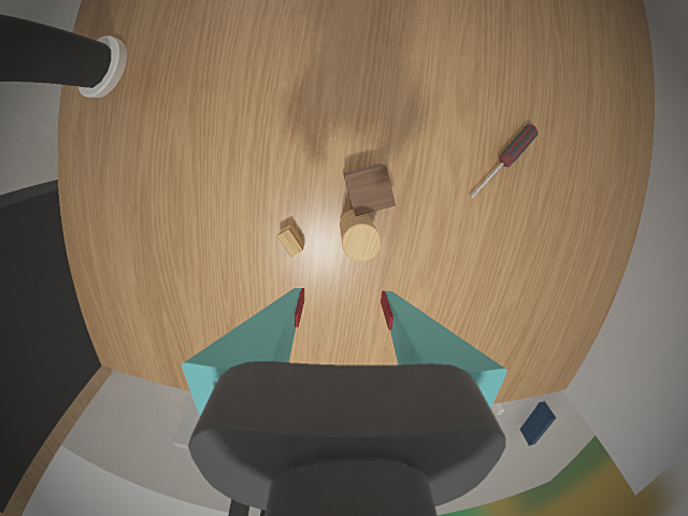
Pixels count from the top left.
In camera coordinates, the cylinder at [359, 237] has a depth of 26 cm.
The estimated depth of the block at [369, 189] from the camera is 28 cm.
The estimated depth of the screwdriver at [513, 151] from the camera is 29 cm.
